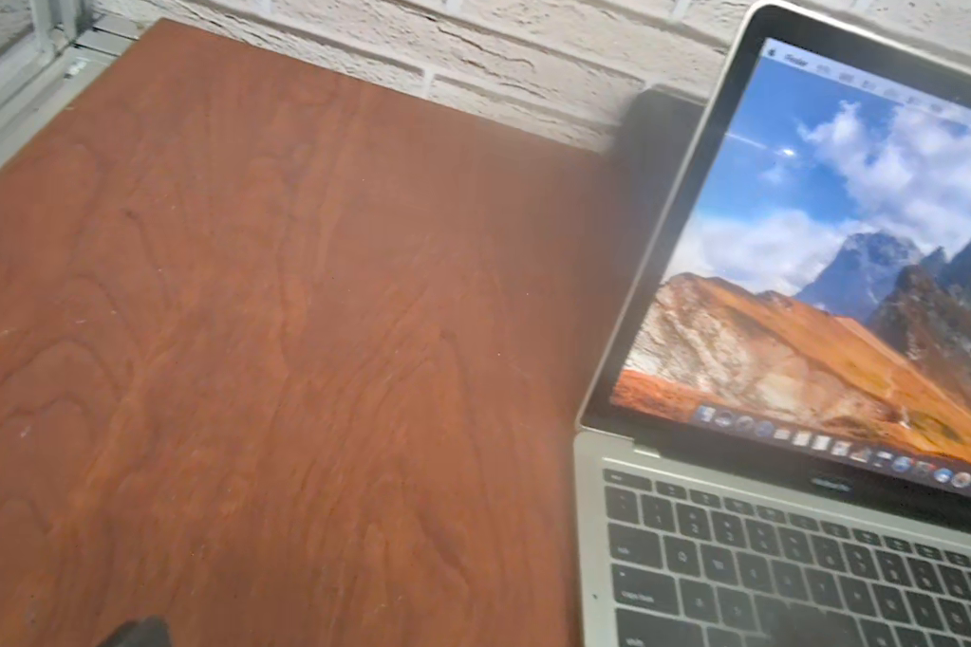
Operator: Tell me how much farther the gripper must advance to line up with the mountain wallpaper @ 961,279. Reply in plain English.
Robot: The fingertips would come level with the mountain wallpaper @ 961,279 after a forward move of 21.0 cm.
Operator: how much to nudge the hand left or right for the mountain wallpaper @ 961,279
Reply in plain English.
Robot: The lateral move that lines the hand up with the mountain wallpaper @ 961,279 is 23.3 cm to the right.
